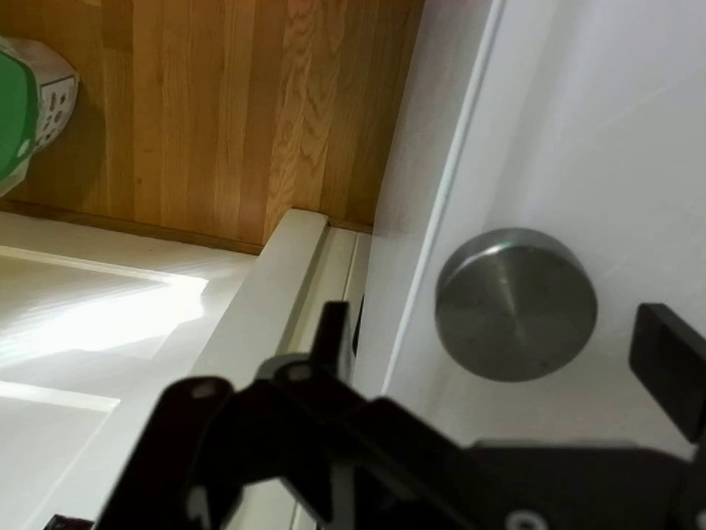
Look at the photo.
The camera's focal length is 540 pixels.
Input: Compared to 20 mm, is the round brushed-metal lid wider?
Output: yes
